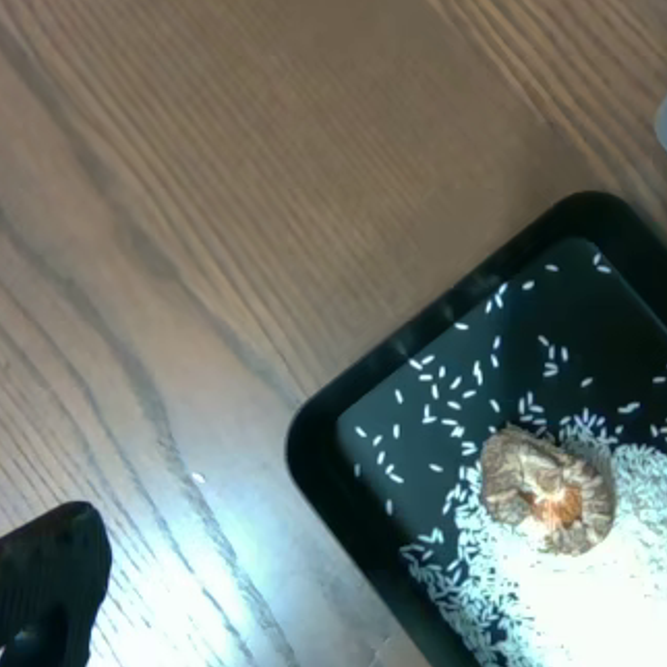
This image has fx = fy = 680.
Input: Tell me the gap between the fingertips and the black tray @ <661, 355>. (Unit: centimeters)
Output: 25.7
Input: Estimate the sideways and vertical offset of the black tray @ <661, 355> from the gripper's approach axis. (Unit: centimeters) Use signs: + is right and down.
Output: [11.5, 9.6]
